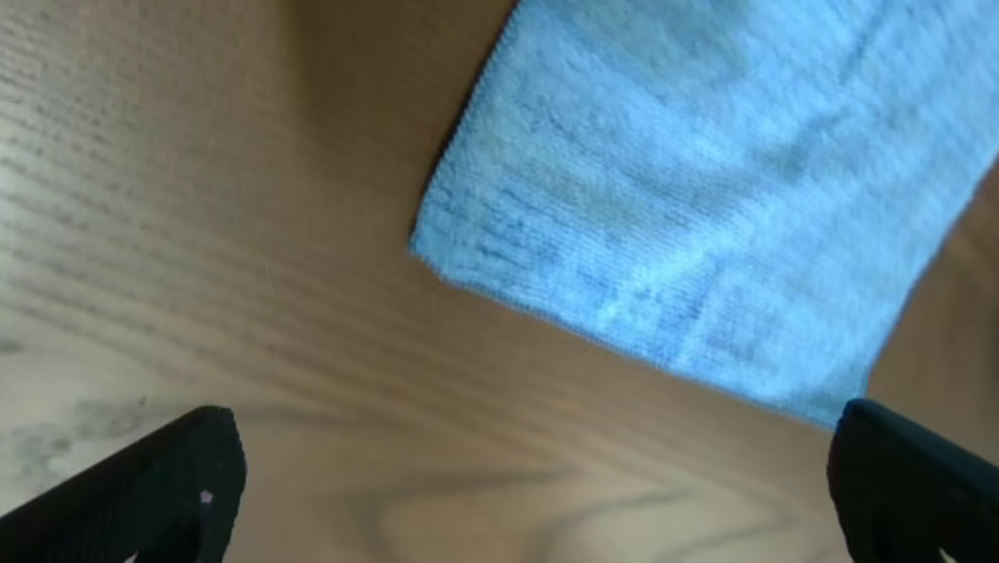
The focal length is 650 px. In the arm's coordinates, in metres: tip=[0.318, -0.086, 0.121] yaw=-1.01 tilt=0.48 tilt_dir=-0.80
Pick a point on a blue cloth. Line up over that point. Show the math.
Blue cloth: at (803, 14)
Where the gripper would land: (335, 181)
Offset right in the image ≈ 0.195 m
Offset up in the image ≈ 0.047 m
Image right, in the arm's axes = (cos(yaw), sin(yaw)) = (cos(-1.01), sin(-1.01)) = (0.532, -0.847)
Image up, in the arm's axes = (-sin(yaw), cos(yaw)) = (0.847, 0.532)
Move = offset right · image right + offset up · image up = 0.195 · (0.532, -0.847) + 0.047 · (0.847, 0.532) = (0.144, -0.140) m
Goal = tip + move = (0.318, -0.086) + (0.144, -0.140) = (0.462, -0.226) m
Length of the move = √(0.144² + (-0.140)²) = 0.201 m
Lined up to begin with (within 0.02 m)? 0.201 ≥ 0.02, so no
